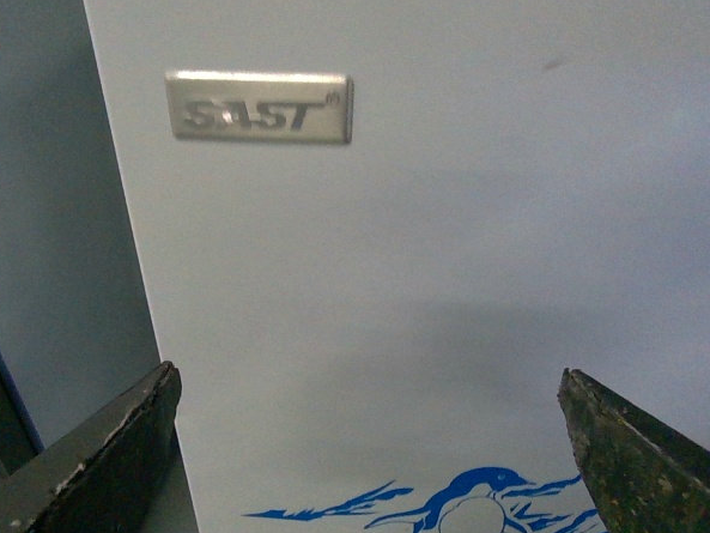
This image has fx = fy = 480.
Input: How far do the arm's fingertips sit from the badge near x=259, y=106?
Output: Estimated at 4 inches.
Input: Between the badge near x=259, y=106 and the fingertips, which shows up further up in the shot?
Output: In the shot, the badge near x=259, y=106 appears further up.
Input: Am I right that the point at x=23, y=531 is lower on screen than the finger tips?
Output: Yes.
